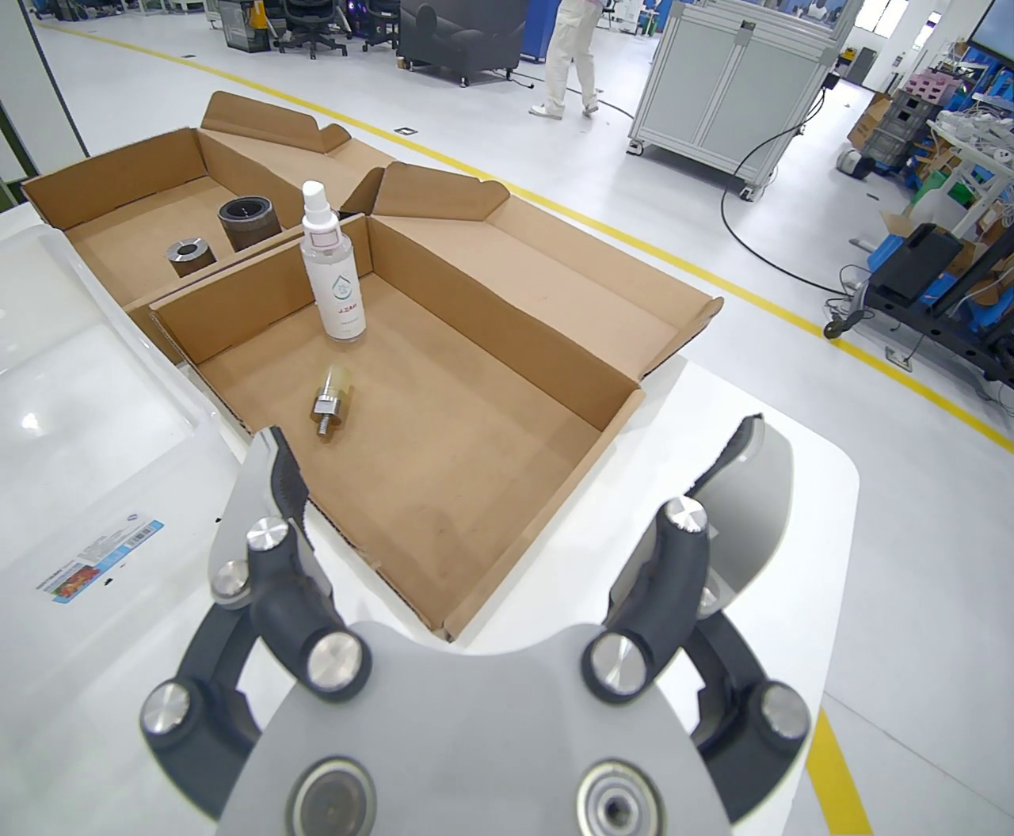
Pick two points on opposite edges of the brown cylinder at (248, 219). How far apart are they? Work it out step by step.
Physical size ≈ 5.0 cm
Edges: (225, 230), (272, 208)
Size in the image = √((272 - 225)² + (230 - 208)²) = 52 px
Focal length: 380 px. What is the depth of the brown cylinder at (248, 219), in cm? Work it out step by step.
Depth = focal length · physical size / size in the image = 380 · 5.0 / 52 = 36.5 cm
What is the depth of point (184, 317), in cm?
30.6
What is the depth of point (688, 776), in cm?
4.6
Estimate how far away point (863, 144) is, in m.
3.646
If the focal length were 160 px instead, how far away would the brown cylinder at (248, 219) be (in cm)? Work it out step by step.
Depth = focal length · physical size / size in the image = 160 · 5.0 / 52 = 15.4 cm
